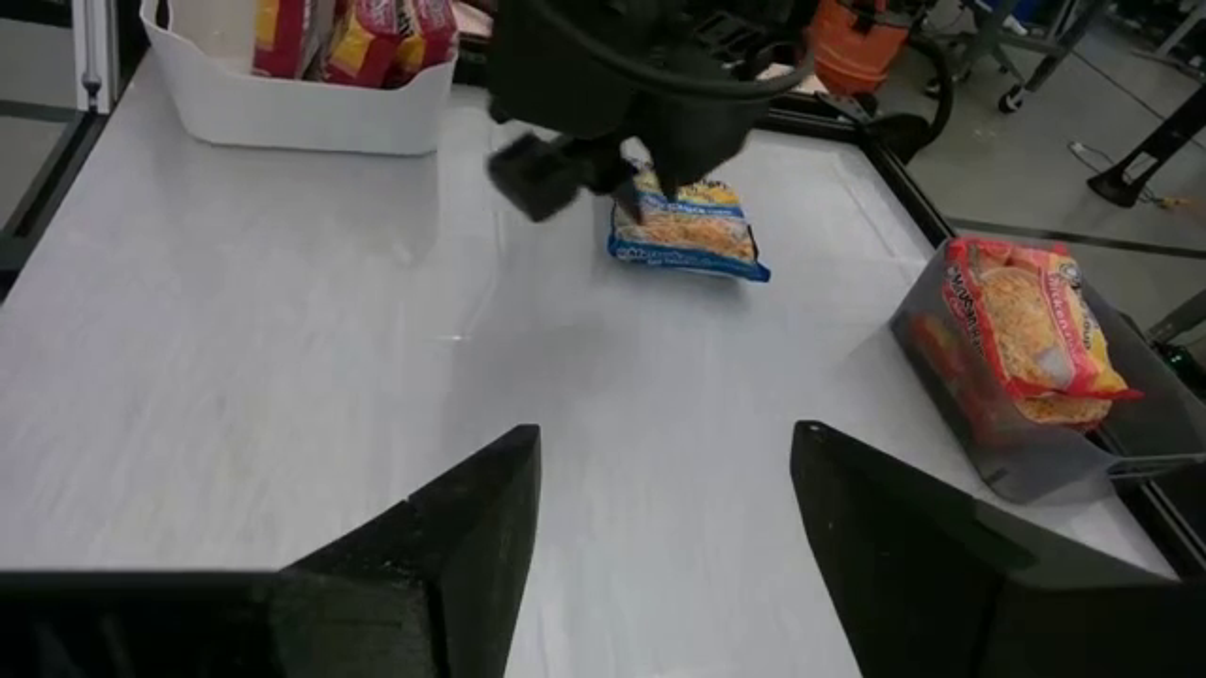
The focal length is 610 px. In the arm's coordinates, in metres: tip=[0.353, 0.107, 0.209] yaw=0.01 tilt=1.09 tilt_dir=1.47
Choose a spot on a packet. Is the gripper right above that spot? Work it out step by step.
Packet: at (692, 236)
Going straight down, the gripper lands: below the picture
Error right in the picture ~ 0.095 m
Error up in the picture ~ 0.308 m
Picture right, in the arm's axes = (cos(yaw), sin(yaw)) = (cos(0.01), sin(0.01)) = (1.000, 0.010)
Picture up, in the arm's axes = (-sin(yaw), cos(yaw)) = (-0.010, 1.000)
Move = error right * picture right + error up * picture up = 0.095 * (1.000, 0.010) + 0.308 * (-0.010, 1.000) = (0.092, 0.309) m
Goal = tip + move = (0.353, 0.107) + (0.092, 0.309) = (0.445, 0.416) m
Distance to move = sqrt(0.092**2 + 0.309**2) = 0.322 m
Lined up (within 0.02 m)? 0.322 >= 0.02, so no
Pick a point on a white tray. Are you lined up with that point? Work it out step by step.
White tray: at (240, 110)
Going straight down, the gripper lands: below the picture
Error right in the picture ~ -0.234 m
Error up in the picture ~ 0.331 m
Picture right, in the arm's axes = (cos(yaw), sin(yaw)) = (cos(0.01), sin(0.01)) = (1.000, 0.010)
Picture up, in the arm's axes = (-sin(yaw), cos(yaw)) = (-0.010, 1.000)
Move = error right * picture right + error up * picture up = -0.234 * (1.000, 0.010) + 0.331 * (-0.010, 1.000) = (-0.237, 0.329) m
Goal = tip + move = (0.353, 0.107) + (-0.237, 0.329) = (0.116, 0.436) m
Distance to move = sqrt((-0.237)**2 + 0.329**2) = 0.405 m
Lined up (within 0.02 m)? 0.405 >= 0.02, so no
